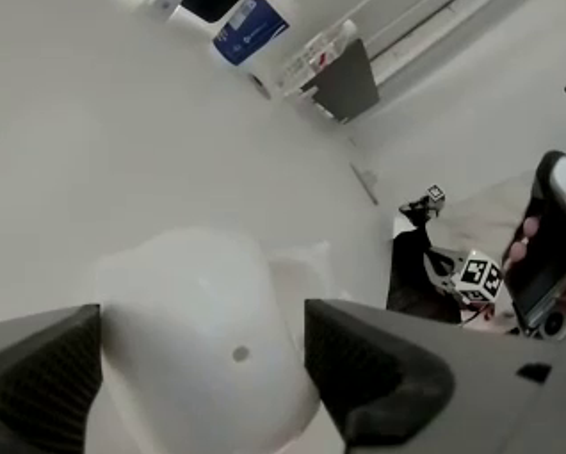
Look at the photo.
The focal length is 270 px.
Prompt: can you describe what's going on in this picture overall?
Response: a gripper with dark fingers is reaching toward a smooth white object on a pale surface. a blue container and some other items sit near the top. on the right there's another device with black and white marker cubes on it, and someone's fingers are visible.

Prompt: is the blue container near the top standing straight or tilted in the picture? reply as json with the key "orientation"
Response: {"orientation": "tilted"}

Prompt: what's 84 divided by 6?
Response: 14

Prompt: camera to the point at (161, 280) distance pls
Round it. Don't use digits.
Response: eight centimetres

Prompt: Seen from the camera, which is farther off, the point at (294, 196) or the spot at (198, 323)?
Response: the point at (294, 196)

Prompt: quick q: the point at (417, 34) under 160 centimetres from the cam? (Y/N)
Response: Y

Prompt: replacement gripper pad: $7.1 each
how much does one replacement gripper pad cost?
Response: $7.1

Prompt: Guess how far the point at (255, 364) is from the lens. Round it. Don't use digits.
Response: eight centimetres

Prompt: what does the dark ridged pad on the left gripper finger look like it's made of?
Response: black rubber or soft plastic

